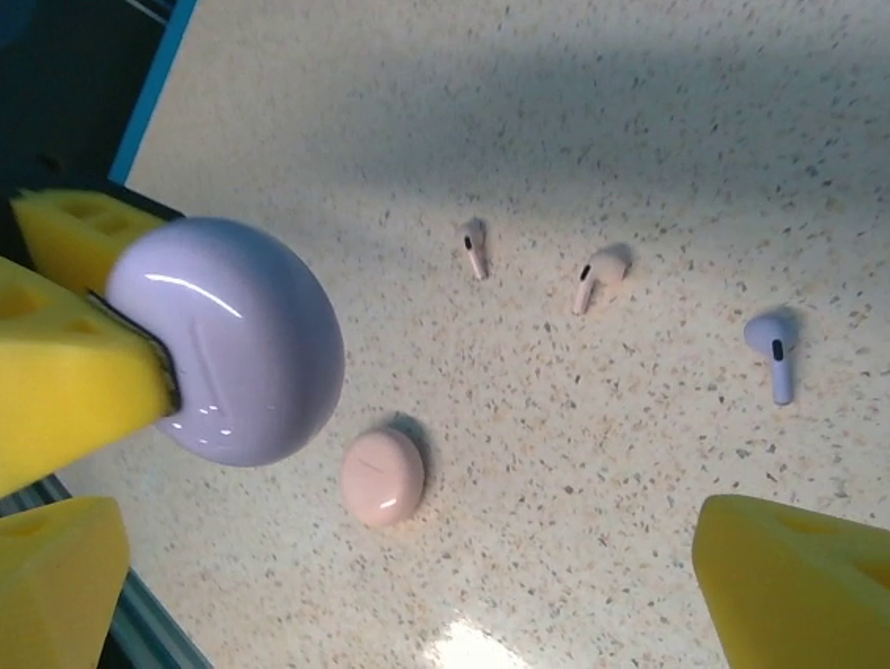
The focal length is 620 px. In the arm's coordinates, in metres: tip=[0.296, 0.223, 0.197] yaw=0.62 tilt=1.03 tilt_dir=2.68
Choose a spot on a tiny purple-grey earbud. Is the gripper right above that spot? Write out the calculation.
Tiny purple-grey earbud: pixel (771, 334)
Going straight down, the gripper lands at: (711, 541)
Gap right in the image ≈ 0.036 m
Gap up in the image ≈ 0.070 m
Image right, in the arm's axes = (cos(yaw), sin(yaw)) = (cos(0.62), sin(0.62)) = (0.814, 0.581)
Image up, in the arm's axes = (-sin(yaw), cos(yaw)) = (-0.581, 0.814)
Move = gap right · image right + gap up · image up = 0.036 · (0.814, 0.581) + 0.070 · (-0.581, 0.814) = (-0.011, 0.078) m
Target = tip + move = (0.296, 0.223) + (-0.011, 0.078) = (0.285, 0.301) m
Length of the move = √((-0.011)² + 0.078²) = 0.079 m
Lined up (within 0.02 m)? 0.079 ≥ 0.02, so no
